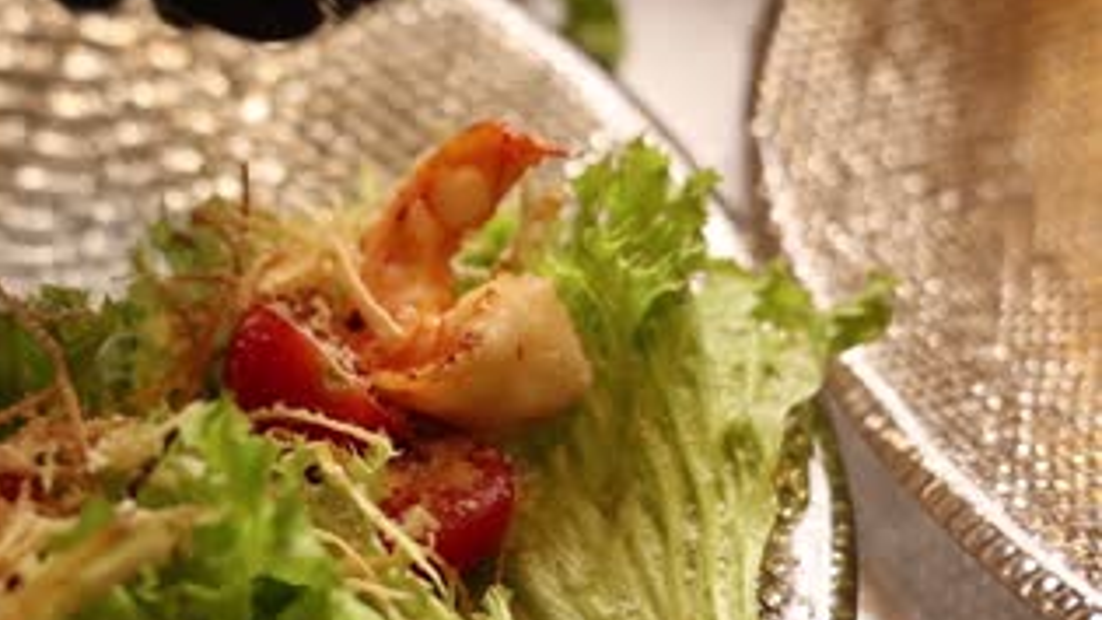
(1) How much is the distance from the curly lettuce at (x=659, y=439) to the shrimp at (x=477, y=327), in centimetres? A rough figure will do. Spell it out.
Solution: four centimetres
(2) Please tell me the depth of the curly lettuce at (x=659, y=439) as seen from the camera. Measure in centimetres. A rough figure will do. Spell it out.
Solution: sixty-six centimetres
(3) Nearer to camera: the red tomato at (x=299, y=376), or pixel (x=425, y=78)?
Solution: the red tomato at (x=299, y=376)
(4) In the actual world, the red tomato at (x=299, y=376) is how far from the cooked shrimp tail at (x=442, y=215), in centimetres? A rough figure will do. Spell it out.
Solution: five centimetres
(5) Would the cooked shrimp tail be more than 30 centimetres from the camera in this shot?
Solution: yes
